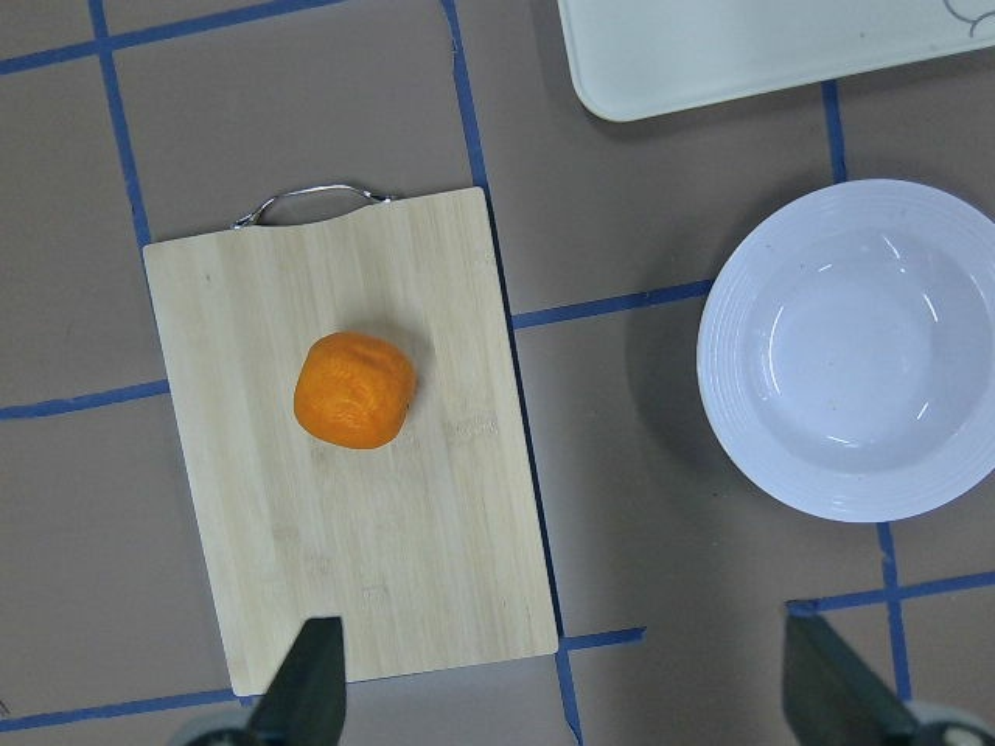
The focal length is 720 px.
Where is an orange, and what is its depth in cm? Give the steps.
Location: (353, 387)
Endpoints: (300, 372), (409, 409)
Apparent size = sqrt((409 - 300)^2 + (409 - 372)^2) = 115 px
True size ≈ 7.2 cm
Distance from the camera = focal length * true size / apparent size = 720 * 7.2 / 115 = 45.1 cm
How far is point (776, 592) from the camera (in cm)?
51.8
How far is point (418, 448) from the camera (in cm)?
51.1
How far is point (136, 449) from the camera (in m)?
0.525
